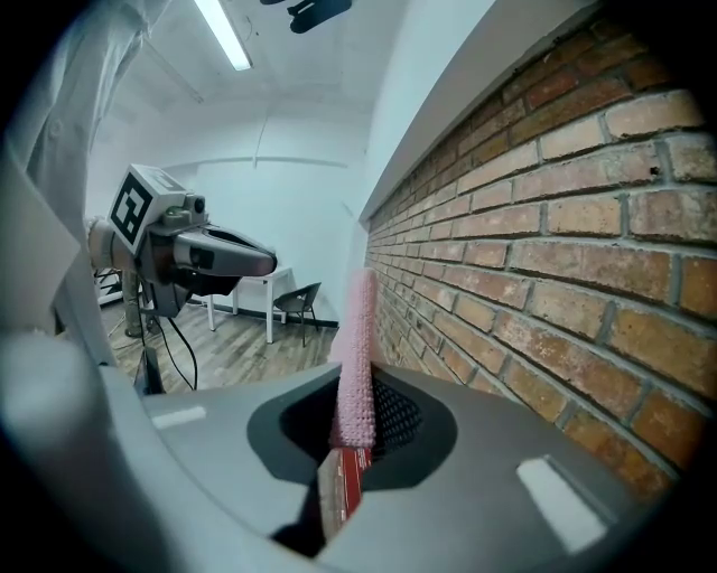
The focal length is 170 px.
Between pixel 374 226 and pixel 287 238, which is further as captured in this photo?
pixel 287 238

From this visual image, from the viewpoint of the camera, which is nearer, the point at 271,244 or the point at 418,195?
the point at 418,195

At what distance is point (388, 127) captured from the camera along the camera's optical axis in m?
0.648

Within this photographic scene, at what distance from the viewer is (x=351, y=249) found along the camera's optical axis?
1.998 metres

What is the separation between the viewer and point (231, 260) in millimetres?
146

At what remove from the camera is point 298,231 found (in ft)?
6.573

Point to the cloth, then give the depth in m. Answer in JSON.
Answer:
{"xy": [359, 347], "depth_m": 0.093}

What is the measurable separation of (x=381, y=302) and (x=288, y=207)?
1728 millimetres

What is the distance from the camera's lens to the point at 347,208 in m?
1.991

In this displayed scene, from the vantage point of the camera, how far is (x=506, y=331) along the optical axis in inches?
8.59

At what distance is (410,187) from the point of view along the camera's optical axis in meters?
0.730

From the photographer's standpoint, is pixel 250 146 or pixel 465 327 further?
pixel 250 146

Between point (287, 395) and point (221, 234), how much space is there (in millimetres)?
206

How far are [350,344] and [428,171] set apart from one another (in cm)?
69.8

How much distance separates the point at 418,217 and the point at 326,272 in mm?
1628

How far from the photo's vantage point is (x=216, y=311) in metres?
2.075

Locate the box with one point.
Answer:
[341,492]

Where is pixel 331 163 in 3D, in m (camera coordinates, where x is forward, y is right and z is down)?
(1.873, -0.324, -1.484)

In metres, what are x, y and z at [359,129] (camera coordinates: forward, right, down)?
(1.799, 0.030, -2.024)
